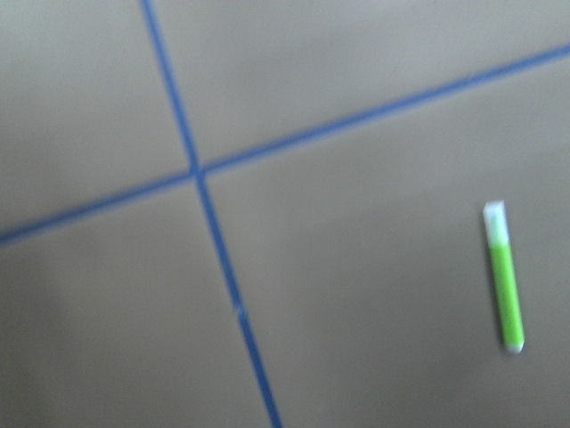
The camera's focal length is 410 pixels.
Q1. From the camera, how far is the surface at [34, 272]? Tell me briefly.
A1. That's 400 millimeters.

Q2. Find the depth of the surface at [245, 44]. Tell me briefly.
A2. 387 millimeters from the camera.

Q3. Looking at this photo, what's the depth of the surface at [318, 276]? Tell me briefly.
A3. Roughly 392 millimeters from the viewpoint.

